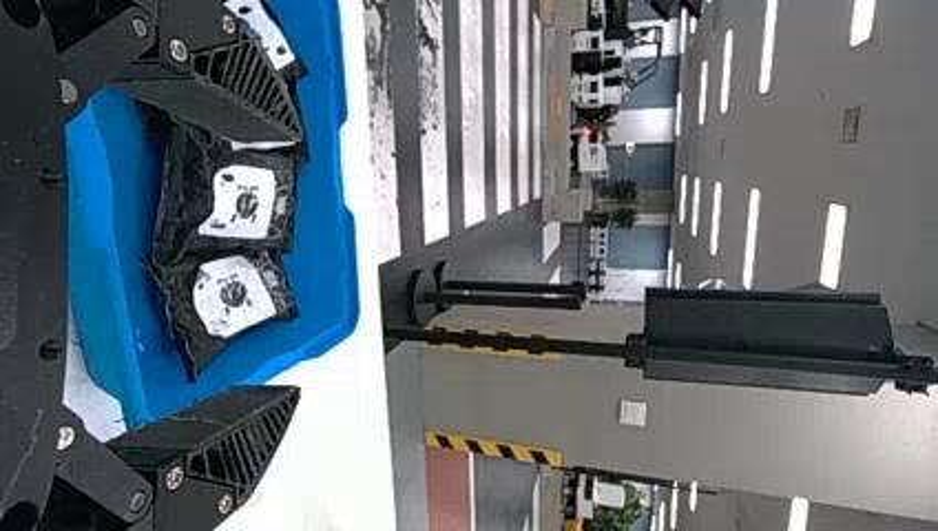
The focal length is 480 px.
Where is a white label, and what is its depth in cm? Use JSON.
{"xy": [233, 299], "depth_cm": 35.4}
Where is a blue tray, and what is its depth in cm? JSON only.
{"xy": [326, 310], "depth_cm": 46.3}
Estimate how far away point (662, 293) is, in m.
1.688
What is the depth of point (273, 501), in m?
0.474
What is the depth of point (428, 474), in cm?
291.0
